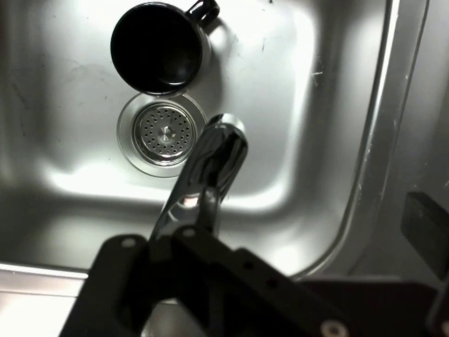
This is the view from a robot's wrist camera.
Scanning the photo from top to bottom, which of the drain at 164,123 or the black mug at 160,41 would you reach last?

the drain

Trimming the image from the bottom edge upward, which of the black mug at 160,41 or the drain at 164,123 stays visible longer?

the black mug

